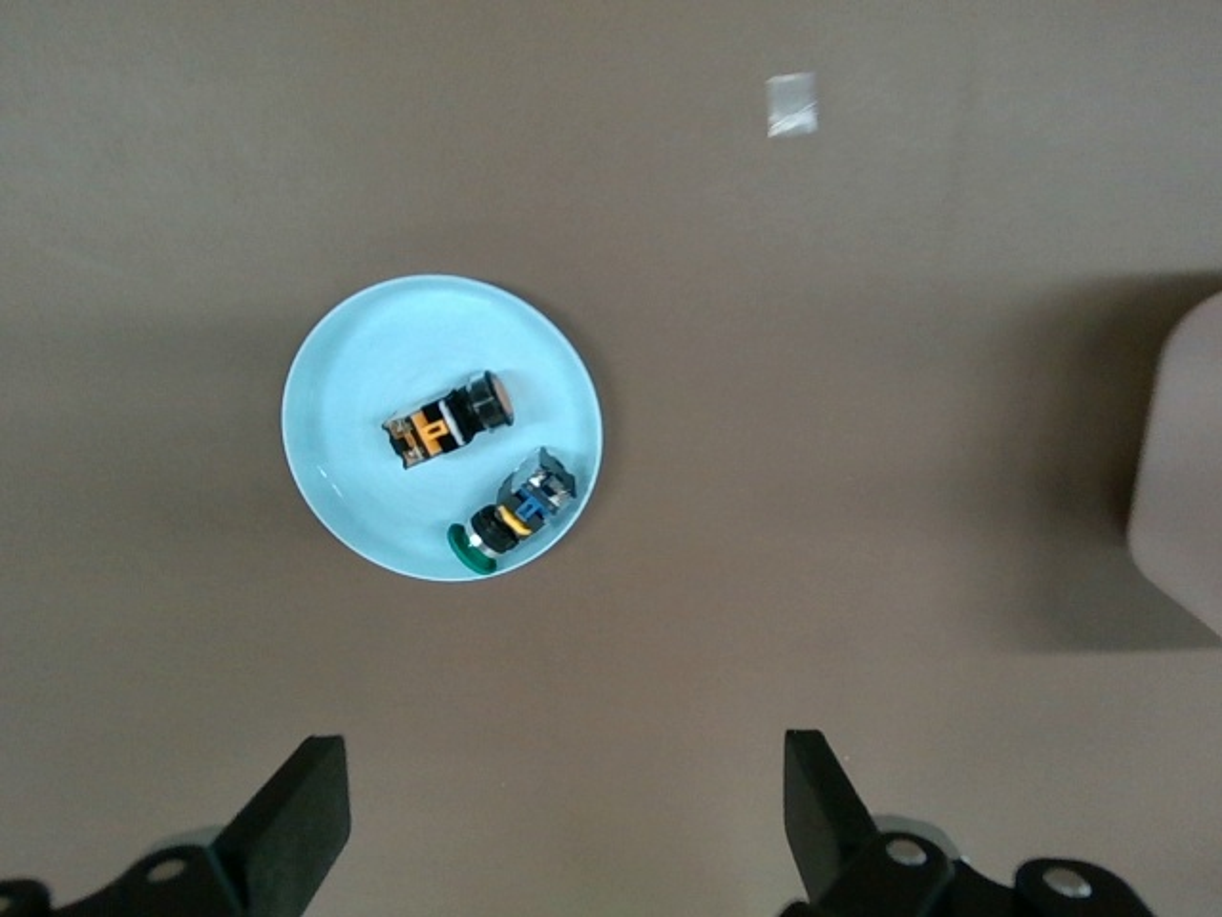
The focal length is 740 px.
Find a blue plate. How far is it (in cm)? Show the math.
Position in the image: (409, 339)
Opposite edges: (328, 314), (555, 541)
Apparent size = √((555 - 328)² + (541 - 314)²) = 321 px
Actual size ≈ 18.4 cm
Depth = focal length · actual size / apparent size = 740 · 18.4 / 321 = 42.4 cm
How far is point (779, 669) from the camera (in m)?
0.508
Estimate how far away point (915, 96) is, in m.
0.398
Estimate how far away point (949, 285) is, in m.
0.430
